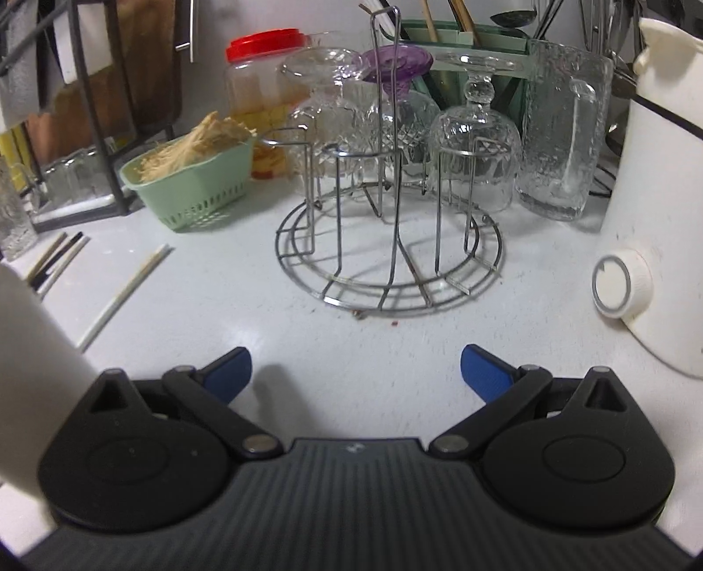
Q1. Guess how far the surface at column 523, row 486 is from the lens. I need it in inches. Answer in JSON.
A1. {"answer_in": 1.6}

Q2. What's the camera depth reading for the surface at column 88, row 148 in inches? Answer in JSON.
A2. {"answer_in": 12.9}

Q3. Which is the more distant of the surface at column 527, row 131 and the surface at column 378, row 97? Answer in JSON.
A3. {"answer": "surface at column 527, row 131"}

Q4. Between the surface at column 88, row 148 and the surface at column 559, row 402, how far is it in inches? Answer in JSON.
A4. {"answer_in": 22.0}

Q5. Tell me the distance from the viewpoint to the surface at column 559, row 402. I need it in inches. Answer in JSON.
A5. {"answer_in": 2.8}

